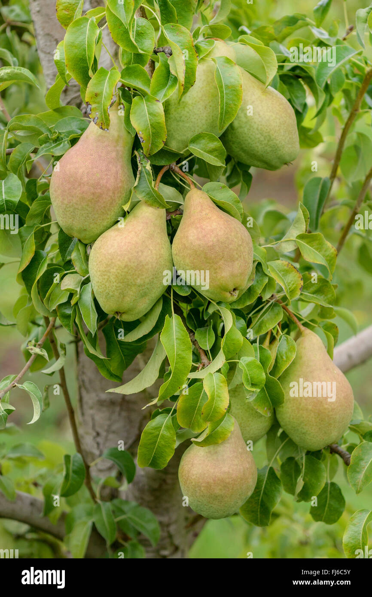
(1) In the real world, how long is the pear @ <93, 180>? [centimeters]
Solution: 11.1 centimeters
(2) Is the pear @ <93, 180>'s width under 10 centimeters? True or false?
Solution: True
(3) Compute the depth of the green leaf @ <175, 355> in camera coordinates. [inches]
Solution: 27.1 inches
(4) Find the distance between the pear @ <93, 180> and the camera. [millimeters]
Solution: 693 millimeters
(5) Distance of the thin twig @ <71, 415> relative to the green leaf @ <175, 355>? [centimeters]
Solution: 31.3 centimeters
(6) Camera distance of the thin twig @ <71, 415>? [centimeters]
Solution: 96.4 centimeters
